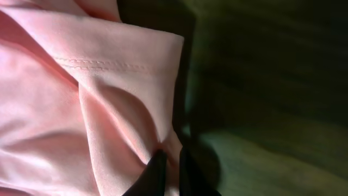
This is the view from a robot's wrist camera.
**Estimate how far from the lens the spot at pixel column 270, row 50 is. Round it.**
The camera is separated from the spot at pixel column 270, row 50 by 3 in.

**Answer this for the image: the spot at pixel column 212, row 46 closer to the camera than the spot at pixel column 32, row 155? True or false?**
true

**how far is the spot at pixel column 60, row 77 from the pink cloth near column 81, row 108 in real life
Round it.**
A straight line from the pink cloth near column 81, row 108 to the spot at pixel column 60, row 77 would be 1 in long.

